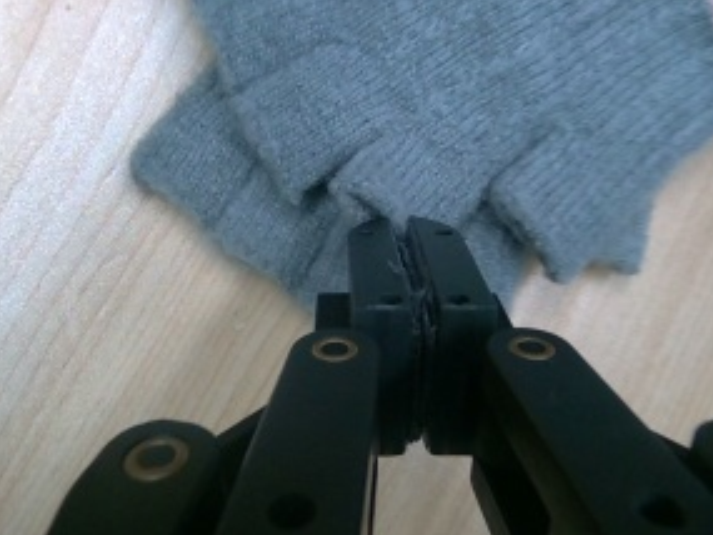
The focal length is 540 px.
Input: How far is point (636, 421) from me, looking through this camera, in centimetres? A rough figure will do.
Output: That's 6 centimetres.
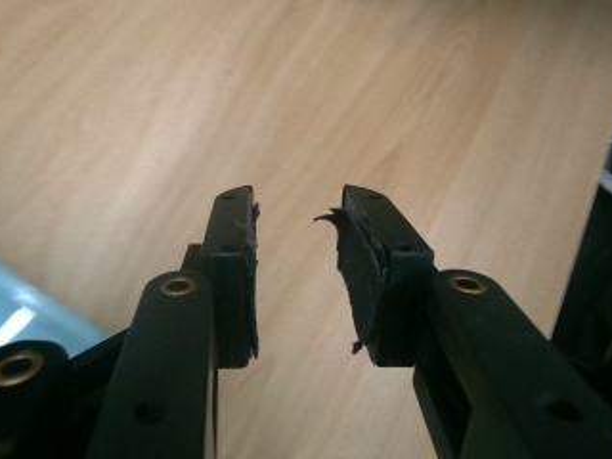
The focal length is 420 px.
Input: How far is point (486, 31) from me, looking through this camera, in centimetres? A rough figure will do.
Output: That's 31 centimetres.
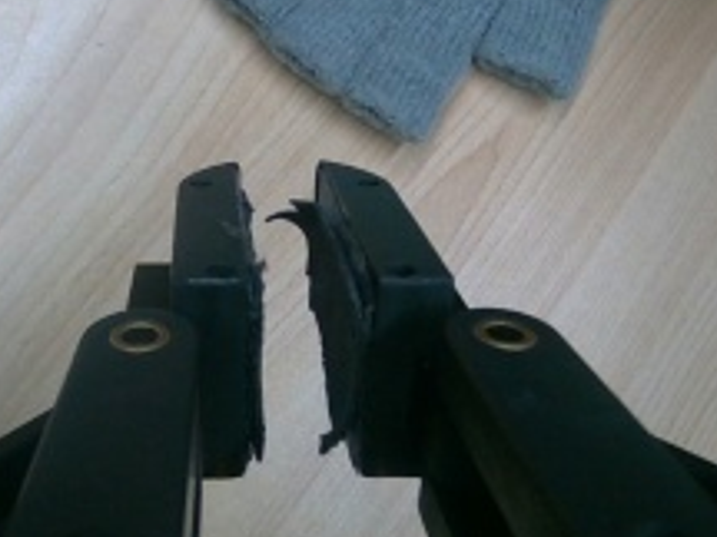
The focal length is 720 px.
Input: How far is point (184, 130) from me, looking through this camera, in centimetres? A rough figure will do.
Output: That's 18 centimetres.
